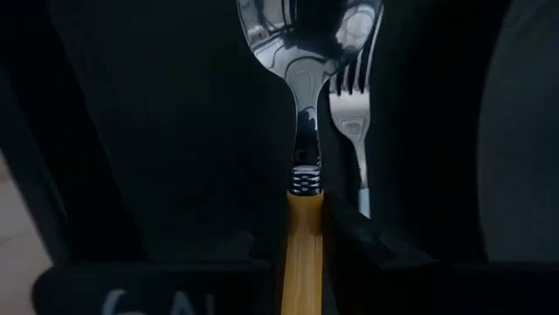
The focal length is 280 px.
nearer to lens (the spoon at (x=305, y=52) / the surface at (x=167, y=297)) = surface at (x=167, y=297)
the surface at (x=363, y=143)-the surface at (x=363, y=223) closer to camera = surface at (x=363, y=223)
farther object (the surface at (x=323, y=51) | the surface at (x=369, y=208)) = surface at (x=369, y=208)
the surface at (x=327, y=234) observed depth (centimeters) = 9.1
